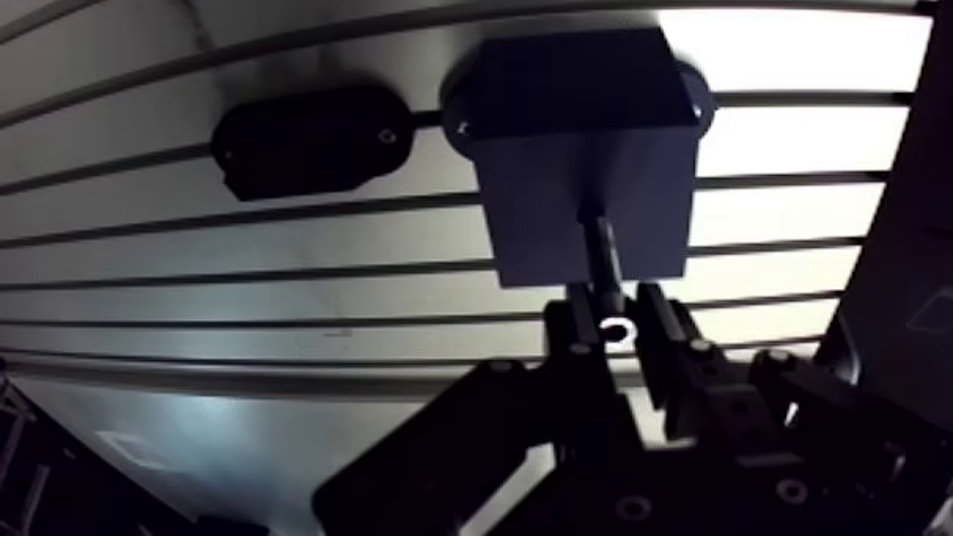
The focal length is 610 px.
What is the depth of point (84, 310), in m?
0.40
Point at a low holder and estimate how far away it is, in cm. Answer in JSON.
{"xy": [310, 142], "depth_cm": 26.0}
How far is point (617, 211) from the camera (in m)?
0.21
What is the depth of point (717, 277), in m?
0.34
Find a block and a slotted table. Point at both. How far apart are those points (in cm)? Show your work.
Block: pixel (582, 150), depth ~ 19.2 cm
Slotted table: pixel (236, 283), depth ~ 36.4 cm
Gap across the image ~ 20.6 cm
Depth gap = 36.4 - 19.2 = 17.2 cm
Total distance = sqrt(gap across the image**2 + depth gap**2) = sqrt(20.6**2 + 17.2**2) = 26.8 cm
